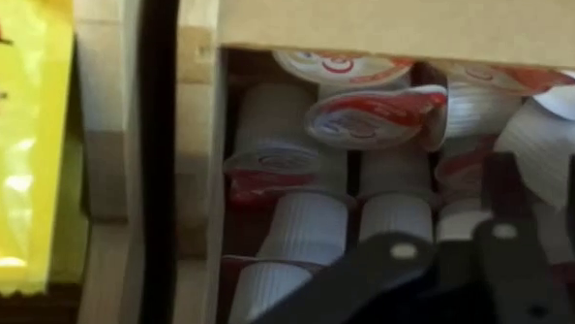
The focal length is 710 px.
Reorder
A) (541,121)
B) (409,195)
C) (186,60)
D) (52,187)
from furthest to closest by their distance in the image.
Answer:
(409,195) → (541,121) → (186,60) → (52,187)

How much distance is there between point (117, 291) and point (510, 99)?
11.8 centimetres

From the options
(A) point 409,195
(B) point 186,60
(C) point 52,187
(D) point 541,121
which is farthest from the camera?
(A) point 409,195

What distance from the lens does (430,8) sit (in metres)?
0.156

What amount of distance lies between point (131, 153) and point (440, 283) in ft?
0.233

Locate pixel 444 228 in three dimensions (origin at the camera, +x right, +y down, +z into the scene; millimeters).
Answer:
(61, 26, 272)

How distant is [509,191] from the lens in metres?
0.142

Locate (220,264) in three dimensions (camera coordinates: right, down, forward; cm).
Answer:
(-2.2, 3.5, 25.4)

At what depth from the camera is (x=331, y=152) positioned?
0.836 feet

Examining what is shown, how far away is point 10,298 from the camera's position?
233 mm

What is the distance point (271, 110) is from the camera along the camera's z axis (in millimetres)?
241

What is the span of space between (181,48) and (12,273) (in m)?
0.052

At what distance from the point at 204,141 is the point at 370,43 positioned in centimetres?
4.3

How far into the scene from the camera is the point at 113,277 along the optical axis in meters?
0.161

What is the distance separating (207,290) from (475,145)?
100 millimetres

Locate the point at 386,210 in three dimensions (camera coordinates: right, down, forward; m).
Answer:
(0.038, 0.019, 0.267)

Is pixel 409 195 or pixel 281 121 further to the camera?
pixel 409 195

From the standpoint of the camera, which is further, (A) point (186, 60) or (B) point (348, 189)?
(B) point (348, 189)

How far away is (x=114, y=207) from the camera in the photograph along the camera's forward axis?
6.30 inches

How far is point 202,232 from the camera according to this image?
0.181 m

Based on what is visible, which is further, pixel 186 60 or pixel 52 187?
pixel 186 60

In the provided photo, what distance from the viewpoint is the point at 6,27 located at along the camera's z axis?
0.431 ft

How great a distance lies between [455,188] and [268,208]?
7.1 centimetres
